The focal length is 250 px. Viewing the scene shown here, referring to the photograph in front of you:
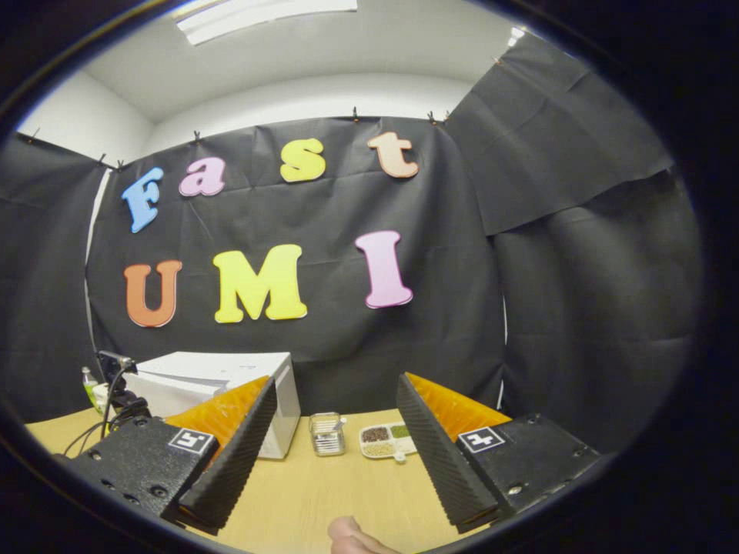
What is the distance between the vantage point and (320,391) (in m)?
0.745

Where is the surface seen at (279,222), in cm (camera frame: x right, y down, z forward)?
(-32.5, -22.9, 84.2)

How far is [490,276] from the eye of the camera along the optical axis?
817 millimetres

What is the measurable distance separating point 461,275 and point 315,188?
25.23 inches

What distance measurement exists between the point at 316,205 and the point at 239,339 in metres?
0.622

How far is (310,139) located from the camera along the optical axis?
2.918 ft

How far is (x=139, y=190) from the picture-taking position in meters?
0.675

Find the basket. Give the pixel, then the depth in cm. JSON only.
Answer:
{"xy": [327, 435], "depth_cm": 45.2}

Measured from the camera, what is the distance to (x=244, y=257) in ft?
2.638

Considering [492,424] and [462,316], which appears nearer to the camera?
[492,424]

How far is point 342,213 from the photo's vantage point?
86.2 cm

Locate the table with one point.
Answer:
(311, 493)

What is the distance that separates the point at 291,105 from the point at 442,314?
139.6 cm

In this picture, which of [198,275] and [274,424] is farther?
[198,275]

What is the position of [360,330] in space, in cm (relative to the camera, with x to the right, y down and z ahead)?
(-2.6, 19.6, 78.6)

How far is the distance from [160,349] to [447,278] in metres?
1.108

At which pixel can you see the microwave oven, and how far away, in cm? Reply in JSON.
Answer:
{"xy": [250, 366], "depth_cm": 51.2}

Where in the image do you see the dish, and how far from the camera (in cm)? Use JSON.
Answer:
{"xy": [386, 441], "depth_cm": 47.4}

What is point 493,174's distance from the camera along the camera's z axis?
0.744 meters

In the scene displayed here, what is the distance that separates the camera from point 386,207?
87.8 centimetres

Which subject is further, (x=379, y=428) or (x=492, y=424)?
(x=379, y=428)
